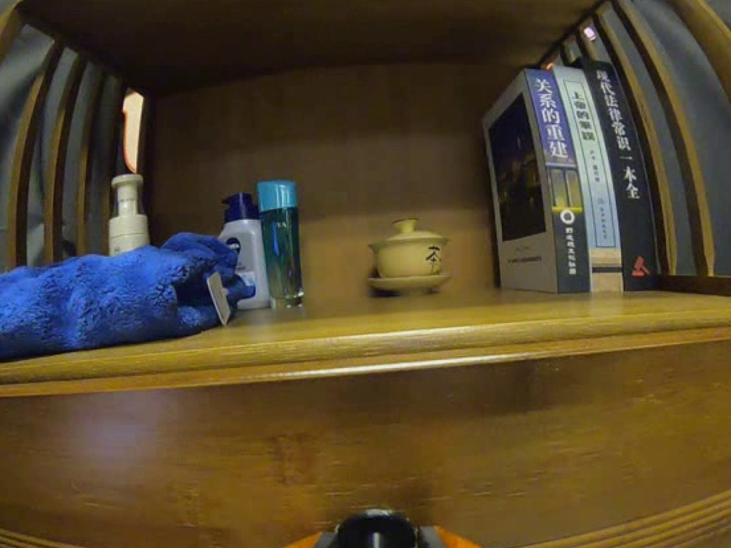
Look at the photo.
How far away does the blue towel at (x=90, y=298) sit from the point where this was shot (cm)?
It's 21.4cm away.
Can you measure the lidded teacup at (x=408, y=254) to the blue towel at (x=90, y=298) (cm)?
My estimate is 32.0cm.
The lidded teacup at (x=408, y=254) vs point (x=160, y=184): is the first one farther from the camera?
No.
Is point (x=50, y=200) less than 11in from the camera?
No.
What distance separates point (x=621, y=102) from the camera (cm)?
The camera is 36.0cm from point (x=621, y=102).
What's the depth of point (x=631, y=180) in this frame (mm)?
About 353mm from the camera.
